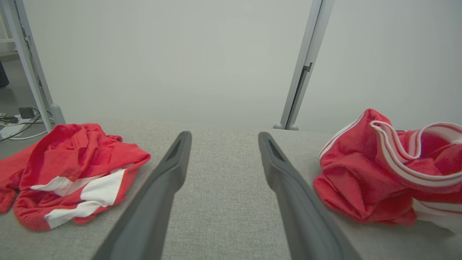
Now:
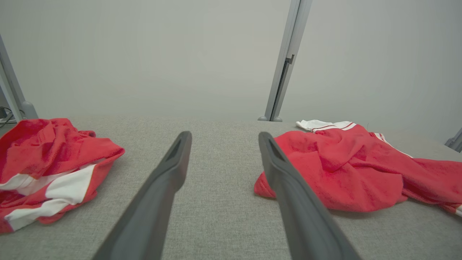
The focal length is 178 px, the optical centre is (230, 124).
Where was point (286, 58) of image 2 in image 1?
[304, 66]
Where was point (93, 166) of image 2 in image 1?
[123, 170]
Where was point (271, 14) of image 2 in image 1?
[290, 23]
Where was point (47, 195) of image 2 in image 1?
[81, 197]
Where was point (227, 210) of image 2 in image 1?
[249, 219]
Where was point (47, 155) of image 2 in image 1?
[82, 159]
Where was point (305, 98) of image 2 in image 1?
[322, 106]
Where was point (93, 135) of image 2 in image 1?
[120, 140]
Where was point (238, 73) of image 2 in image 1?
[254, 80]
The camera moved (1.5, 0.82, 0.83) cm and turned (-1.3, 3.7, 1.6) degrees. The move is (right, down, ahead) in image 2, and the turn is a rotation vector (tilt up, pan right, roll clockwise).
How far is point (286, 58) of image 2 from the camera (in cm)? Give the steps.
Same point in image 1: (304, 66)
Lens distortion: small
With the camera's turn undone = (304, 66) rotated by (1.3, -3.7, -1.6) degrees = (290, 61)
Shift in x = 290 - 286 = 4 px, too small to triangulate
Depth by eye ≈ 67.3 cm
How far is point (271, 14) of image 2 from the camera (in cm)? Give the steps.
Same point in image 1: (290, 23)
Lens distortion: small
With the camera's turn undone = (290, 23) rotated by (1.3, -3.7, -1.6) degrees = (275, 18)
Shift in x = 275 - 271 = 4 px, too small to triangulate
Depth by eye ≈ 58.8 cm
